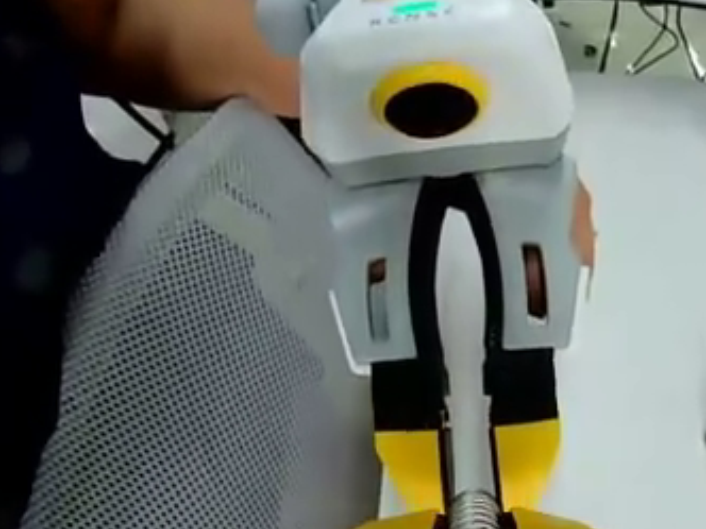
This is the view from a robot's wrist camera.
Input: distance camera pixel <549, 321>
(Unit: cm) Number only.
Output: 12.7
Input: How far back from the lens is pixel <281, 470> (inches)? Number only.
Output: 9.4
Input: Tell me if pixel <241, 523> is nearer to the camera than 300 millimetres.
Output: Yes.
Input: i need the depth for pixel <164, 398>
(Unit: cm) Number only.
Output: 19.8
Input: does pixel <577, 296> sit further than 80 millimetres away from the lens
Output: Yes.
